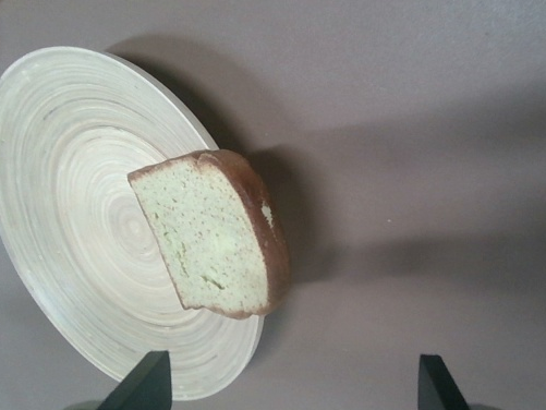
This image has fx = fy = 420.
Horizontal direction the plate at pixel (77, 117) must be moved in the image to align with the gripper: right.
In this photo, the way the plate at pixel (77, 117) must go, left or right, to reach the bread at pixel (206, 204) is right.
